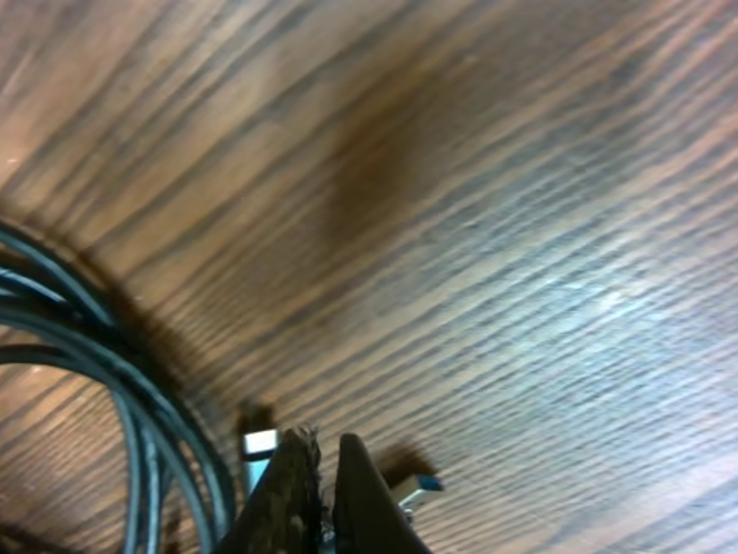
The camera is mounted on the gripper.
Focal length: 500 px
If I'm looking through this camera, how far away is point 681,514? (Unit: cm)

12.9 cm.

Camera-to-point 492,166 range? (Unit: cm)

9.7 cm.

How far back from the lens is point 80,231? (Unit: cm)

10.7 cm.

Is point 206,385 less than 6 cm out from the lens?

Nope.

